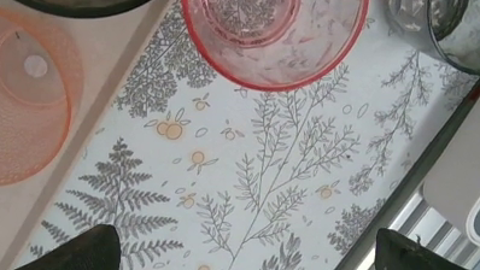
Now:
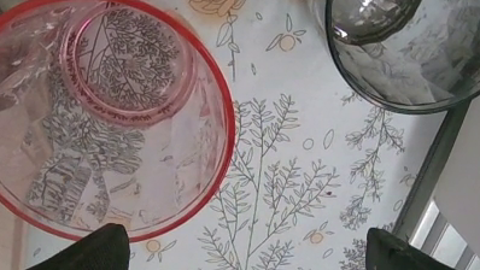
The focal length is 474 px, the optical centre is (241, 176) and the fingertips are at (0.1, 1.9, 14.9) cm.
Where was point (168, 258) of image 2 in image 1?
[205, 173]
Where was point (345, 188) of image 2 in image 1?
[361, 156]
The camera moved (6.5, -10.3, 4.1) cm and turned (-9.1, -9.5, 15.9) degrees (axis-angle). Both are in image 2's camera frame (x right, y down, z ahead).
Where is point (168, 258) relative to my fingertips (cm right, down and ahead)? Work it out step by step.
Same point in image 1: (205, 173)
Lens distortion: small
With the camera's turn undone = (205, 173) rotated by (9.1, 9.5, -15.9) degrees = (273, 97)
Disparity in y = 97 - 258 = -161 px
Pixels from centre = 97 - 176 = -79 px
Depth = (focal length * move down - pixels from centre * move ahead) / disparity = (474 * (-10.3) - (-79) * 4.1) / (-161) = (-4882.2 - (-323.9)) / (-161) = -4558.3 / (-161) = 28.3 cm
Right of the camera = (x - centre x) * depth / focal length = (168 - 241) * 28.3 / 474 = -4.4 cm
Down from the camera = (y - centre y) * depth / focal length = (258 - 176) * 28.3 / 474 = 4.9 cm
Offset = (right, down, depth) - fingertips = (-4.4, 4.9, 28.3) - (0.1, 1.9, 14.9) = (-4.5, 3.0, 13.4) cm
Between the fingers? no
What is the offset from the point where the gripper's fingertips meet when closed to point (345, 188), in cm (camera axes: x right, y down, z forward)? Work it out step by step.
Same point in image 1: (361, 156)
Lens distortion: small
With the camera's turn undone = (361, 156) rotated by (9.1, 9.5, -15.9) degrees = (431, 30)
Disparity in y = 30 - 188 = -158 px
Pixels from centre = 30 - 176 = -146 px
Depth = (focal length * move down - pixels from centre * move ahead) / disparity = (474 * (-10.3) - (-146) * 4.1) / (-158) = (-4882.2 - (-598.6)) / (-158) = -4283.6 / (-158) = 27.1 cm
Right of the camera = (x - centre x) * depth / focal length = (345 - 241) * 27.1 / 474 = 5.9 cm
Down from the camera = (y - centre y) * depth / focal length = (188 - 176) * 27.1 / 474 = 0.7 cm
Offset = (right, down, depth) - fingertips = (5.9, 0.7, 27.1) - (0.1, 1.9, 14.9) = (5.8, -1.2, 12.2) cm
Between the fingers? no
